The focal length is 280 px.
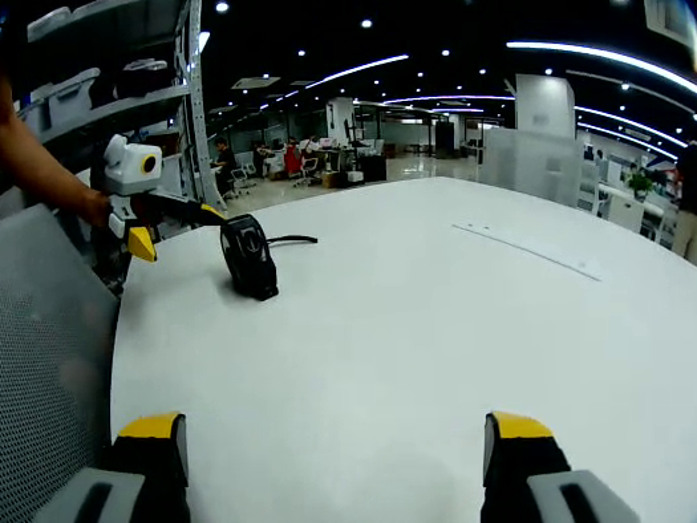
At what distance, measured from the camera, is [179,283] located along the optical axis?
0.36 metres

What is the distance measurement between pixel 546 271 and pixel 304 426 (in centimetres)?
37.6

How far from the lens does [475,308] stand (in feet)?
0.89

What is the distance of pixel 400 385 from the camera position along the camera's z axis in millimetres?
189

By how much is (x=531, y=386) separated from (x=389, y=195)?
26.24 inches

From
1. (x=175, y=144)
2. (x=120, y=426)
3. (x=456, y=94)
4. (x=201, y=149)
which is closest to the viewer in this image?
(x=120, y=426)

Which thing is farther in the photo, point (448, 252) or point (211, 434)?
point (448, 252)

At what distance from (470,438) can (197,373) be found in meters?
0.22

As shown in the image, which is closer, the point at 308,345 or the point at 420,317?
the point at 308,345

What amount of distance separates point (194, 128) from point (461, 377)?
3.763ft

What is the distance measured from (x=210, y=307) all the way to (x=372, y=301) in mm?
187

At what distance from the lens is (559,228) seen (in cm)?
51.0

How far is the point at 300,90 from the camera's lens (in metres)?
5.41

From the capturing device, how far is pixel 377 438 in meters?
0.15

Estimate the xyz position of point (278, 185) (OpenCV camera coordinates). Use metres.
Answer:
(-1.329, -1.477, 5.123)

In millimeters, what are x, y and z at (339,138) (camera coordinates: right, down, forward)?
(-185, -2703, 5751)

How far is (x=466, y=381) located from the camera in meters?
0.18

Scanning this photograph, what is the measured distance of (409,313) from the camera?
270 mm

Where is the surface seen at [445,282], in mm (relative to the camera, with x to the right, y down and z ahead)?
(116, 23, 322)

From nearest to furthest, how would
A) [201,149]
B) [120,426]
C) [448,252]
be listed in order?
1. [120,426]
2. [448,252]
3. [201,149]

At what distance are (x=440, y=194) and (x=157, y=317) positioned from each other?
29.92 inches

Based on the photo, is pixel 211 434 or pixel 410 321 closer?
pixel 211 434

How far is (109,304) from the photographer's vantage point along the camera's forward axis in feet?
0.98
